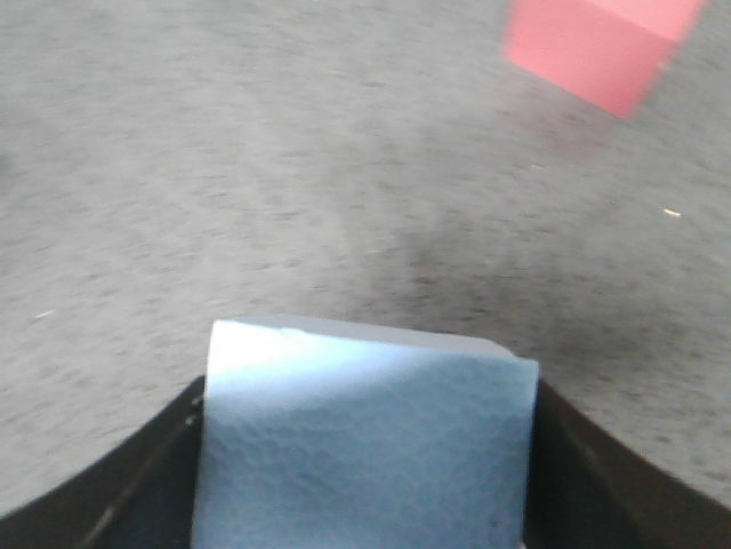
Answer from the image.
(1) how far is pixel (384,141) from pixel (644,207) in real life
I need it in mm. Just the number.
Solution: 119
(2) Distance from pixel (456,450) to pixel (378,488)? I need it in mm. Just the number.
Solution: 14
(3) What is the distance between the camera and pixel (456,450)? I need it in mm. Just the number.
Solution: 92
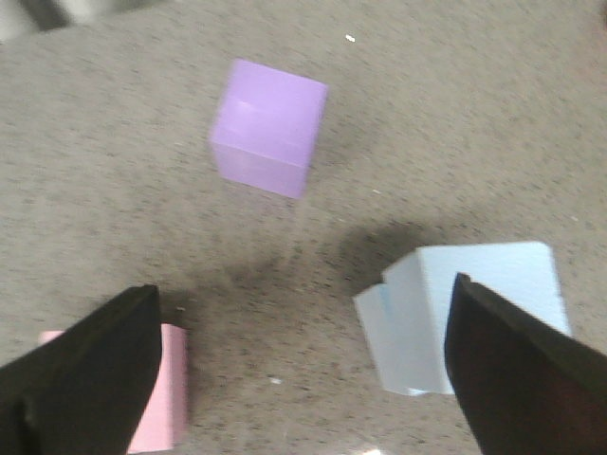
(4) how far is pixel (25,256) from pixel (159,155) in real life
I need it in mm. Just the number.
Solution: 108
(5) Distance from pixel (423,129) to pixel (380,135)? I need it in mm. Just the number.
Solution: 34
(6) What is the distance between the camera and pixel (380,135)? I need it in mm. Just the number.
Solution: 354
